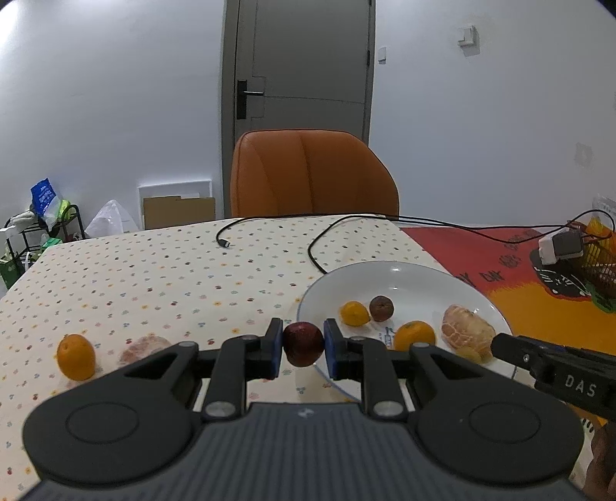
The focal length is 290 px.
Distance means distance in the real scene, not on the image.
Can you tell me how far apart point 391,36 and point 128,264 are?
64.38 inches

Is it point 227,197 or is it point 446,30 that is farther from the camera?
point 227,197

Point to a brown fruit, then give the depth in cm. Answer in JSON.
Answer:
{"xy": [381, 307], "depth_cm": 27.3}

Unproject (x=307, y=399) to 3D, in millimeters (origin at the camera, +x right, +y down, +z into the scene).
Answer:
(2, 110, 204)

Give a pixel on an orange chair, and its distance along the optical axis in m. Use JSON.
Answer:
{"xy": [312, 174], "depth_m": 0.700}

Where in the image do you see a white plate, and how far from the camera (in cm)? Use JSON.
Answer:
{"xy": [416, 281], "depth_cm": 31.1}

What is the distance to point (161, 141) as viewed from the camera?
1384 millimetres

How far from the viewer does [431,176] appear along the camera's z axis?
114.0 centimetres

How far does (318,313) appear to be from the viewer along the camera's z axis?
0.851 feet

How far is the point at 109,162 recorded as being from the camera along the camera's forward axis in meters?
1.340

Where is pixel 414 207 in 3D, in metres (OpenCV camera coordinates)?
(0.522, -0.243, 1.298)

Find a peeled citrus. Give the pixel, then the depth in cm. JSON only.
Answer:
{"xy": [466, 332], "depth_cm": 23.3}

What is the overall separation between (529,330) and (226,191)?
1607mm

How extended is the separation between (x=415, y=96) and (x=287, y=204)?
97.6 centimetres

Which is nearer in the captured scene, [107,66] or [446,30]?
[446,30]

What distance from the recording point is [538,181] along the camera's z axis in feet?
2.002

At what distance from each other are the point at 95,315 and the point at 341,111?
1648 millimetres

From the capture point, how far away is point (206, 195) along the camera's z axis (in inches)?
61.97

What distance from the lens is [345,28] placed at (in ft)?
4.223

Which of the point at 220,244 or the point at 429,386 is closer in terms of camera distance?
the point at 429,386

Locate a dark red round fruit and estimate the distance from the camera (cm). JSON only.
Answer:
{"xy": [303, 344], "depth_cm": 12.9}

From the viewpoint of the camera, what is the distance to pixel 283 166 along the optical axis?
0.634 m
